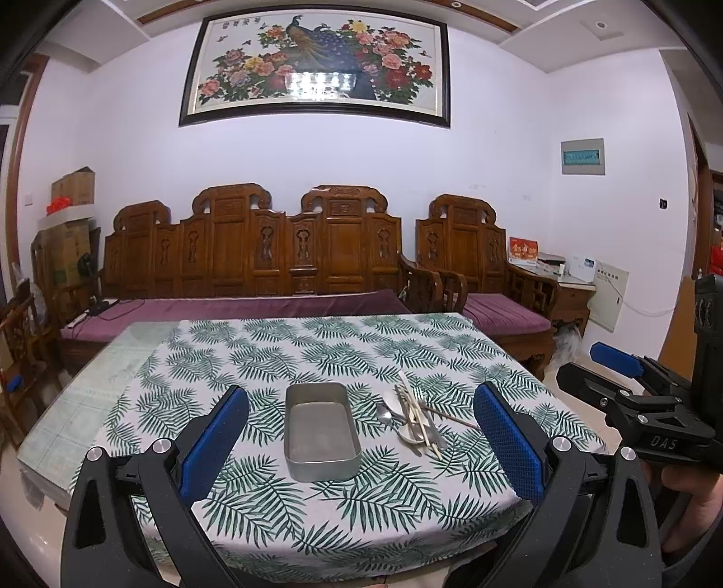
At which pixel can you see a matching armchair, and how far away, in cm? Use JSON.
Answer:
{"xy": [488, 272], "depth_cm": 179.4}

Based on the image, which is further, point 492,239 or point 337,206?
point 492,239

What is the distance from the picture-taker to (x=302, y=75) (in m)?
1.282

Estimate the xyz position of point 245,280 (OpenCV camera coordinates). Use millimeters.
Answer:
(-687, -164, 1551)

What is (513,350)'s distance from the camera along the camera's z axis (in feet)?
4.192

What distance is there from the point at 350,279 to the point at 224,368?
3.562 ft

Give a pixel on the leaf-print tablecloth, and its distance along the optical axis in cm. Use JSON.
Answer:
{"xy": [316, 353], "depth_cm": 77.7}

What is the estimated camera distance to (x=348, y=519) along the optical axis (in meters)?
0.318

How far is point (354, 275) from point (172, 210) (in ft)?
4.259

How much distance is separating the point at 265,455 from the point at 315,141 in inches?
65.25

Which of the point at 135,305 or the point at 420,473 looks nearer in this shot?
the point at 420,473

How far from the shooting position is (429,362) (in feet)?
2.479

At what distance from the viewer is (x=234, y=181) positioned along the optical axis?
146.7 centimetres

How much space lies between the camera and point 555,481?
0.053m

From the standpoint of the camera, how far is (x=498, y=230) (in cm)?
178.2

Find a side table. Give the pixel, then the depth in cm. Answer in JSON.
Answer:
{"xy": [565, 281], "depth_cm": 150.1}

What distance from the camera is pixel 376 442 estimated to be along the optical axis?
477 mm

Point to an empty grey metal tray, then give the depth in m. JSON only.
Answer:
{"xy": [321, 430], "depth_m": 0.497}

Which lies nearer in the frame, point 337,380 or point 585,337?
point 337,380

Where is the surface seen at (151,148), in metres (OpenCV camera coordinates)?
(-1.435, -1.088, 1.253)

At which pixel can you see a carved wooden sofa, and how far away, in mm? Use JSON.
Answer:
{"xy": [253, 263], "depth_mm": 1554}

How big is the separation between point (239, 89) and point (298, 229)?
3.522 ft
